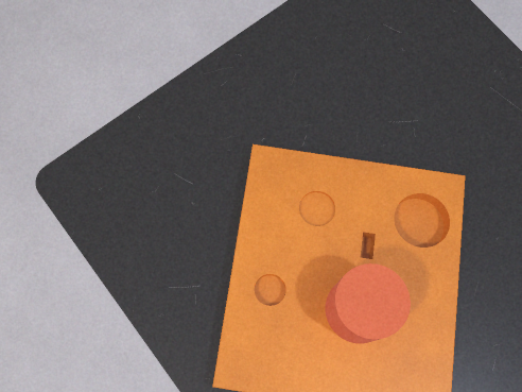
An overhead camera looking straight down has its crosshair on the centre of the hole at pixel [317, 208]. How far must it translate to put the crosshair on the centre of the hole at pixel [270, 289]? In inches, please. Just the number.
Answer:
2
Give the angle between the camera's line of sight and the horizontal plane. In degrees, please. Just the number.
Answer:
73
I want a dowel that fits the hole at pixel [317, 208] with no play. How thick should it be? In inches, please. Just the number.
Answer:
1
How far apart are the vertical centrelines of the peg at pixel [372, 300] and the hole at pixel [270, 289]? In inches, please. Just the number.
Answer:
2
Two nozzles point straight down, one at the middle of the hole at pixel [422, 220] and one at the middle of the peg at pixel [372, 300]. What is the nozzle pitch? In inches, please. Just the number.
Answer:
3
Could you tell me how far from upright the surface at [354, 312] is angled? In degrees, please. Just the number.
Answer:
90
